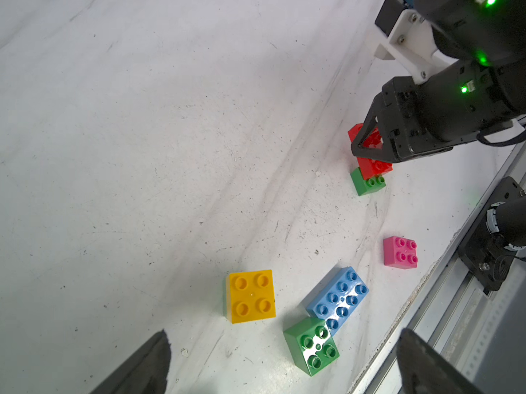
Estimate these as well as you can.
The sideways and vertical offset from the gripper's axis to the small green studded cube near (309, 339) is 0.031 meters right and 0.106 meters down.
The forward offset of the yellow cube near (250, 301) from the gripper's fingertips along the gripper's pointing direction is 0.061 meters.
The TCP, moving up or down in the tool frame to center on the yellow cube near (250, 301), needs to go 0.048 meters down.
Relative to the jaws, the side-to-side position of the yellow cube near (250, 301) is 0.016 meters left.
